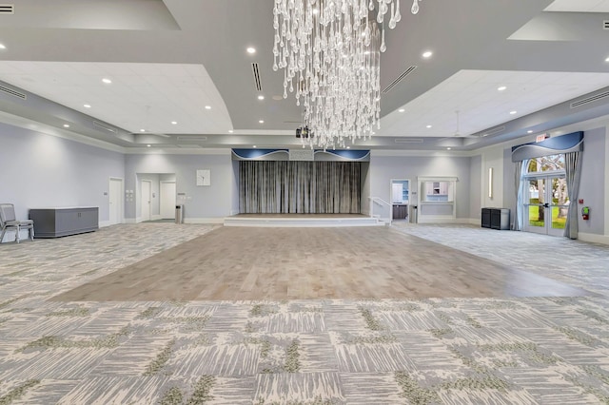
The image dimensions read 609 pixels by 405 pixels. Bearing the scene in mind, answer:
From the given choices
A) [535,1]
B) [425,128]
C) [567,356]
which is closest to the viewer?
[567,356]

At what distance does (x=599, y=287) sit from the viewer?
3895 millimetres

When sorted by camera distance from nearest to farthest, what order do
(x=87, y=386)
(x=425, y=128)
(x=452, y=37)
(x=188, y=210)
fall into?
(x=87, y=386), (x=452, y=37), (x=425, y=128), (x=188, y=210)

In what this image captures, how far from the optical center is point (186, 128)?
10.5 metres

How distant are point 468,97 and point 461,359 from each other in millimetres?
6754

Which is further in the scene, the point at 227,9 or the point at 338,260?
the point at 338,260

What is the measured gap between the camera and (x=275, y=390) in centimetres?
181

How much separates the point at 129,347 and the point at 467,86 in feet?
24.2

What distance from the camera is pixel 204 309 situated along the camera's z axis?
10.1 ft

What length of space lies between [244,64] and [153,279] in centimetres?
360

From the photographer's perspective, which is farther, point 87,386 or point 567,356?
point 567,356

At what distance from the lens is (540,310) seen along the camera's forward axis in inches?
121

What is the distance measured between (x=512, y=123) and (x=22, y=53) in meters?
12.0

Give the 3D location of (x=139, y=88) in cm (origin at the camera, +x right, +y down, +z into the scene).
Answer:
(-372, -256, 653)

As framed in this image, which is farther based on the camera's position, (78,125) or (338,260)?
(78,125)

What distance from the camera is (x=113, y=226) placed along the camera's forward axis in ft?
37.5

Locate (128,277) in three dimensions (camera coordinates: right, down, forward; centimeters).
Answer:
(-258, 110, 427)

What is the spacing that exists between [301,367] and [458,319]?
1.72 metres

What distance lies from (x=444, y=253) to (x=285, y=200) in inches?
425

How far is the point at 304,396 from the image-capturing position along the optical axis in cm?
175

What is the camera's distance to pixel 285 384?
187 cm

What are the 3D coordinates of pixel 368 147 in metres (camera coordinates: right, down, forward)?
(2.83, -2.41, 12.79)

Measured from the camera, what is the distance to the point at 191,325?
2.69 metres
